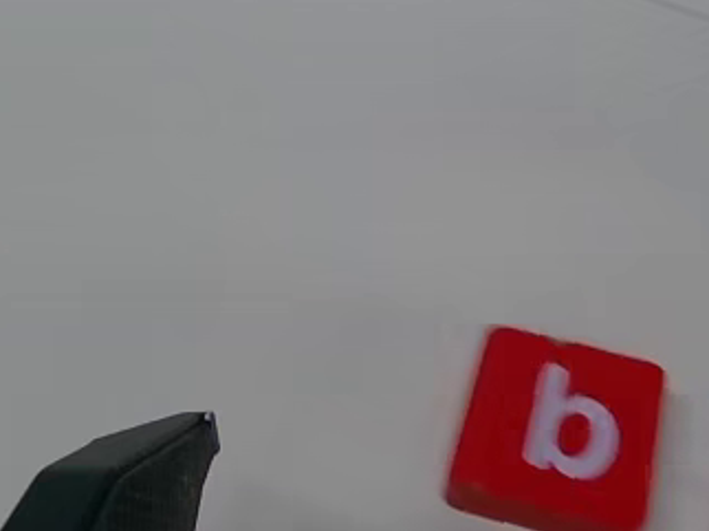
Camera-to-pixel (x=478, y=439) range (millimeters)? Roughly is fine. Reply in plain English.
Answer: Maybe 128 millimeters.
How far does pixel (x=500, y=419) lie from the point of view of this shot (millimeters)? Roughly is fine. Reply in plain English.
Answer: Pixel (x=500, y=419) sits about 130 millimeters away.
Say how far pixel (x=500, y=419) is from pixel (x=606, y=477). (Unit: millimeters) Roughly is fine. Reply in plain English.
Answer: About 18 millimeters apart.
